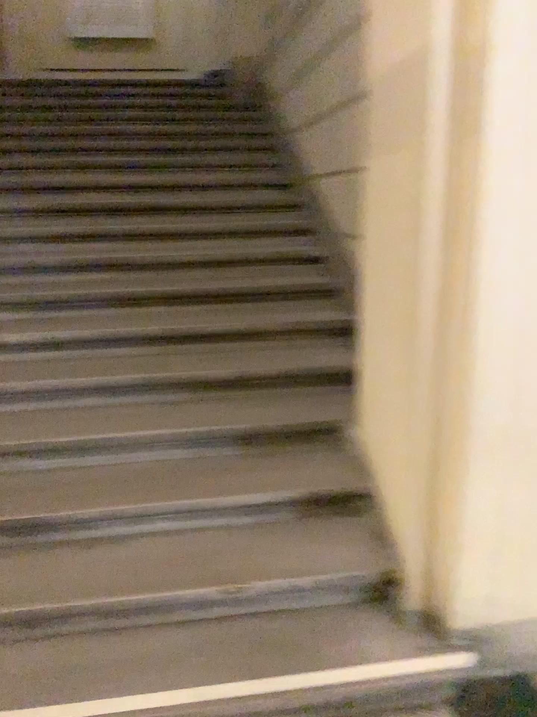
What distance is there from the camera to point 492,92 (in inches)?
56.3

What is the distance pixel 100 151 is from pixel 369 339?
3.32 metres

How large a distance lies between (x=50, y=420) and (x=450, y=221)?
175 cm

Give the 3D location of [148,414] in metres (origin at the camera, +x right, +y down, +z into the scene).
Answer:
(-0.50, 0.24, 2.47)

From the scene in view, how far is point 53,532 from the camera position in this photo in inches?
83.0

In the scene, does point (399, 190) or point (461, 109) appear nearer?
point (461, 109)

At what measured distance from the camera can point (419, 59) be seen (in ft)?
4.91

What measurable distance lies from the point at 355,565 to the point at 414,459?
1.49 ft

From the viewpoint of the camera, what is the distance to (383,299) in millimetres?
1841

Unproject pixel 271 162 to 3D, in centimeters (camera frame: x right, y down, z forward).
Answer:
(1, -141, 437)

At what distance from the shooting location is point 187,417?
2473mm

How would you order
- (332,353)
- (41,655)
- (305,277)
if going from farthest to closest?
(305,277) > (332,353) > (41,655)

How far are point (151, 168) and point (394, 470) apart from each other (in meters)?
3.23

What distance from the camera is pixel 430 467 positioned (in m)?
1.75

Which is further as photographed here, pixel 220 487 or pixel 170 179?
pixel 170 179

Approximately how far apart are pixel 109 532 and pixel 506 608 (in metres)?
1.33

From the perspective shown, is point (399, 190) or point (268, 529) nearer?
point (399, 190)

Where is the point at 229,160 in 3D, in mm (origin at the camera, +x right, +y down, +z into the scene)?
(-297, -1450, 4422)

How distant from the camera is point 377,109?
179cm

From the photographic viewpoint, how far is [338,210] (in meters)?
3.03

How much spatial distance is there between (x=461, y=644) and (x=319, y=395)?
42.3 inches

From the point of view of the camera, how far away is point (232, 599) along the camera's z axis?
190cm

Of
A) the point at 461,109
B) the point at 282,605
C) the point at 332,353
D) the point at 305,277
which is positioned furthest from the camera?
the point at 305,277
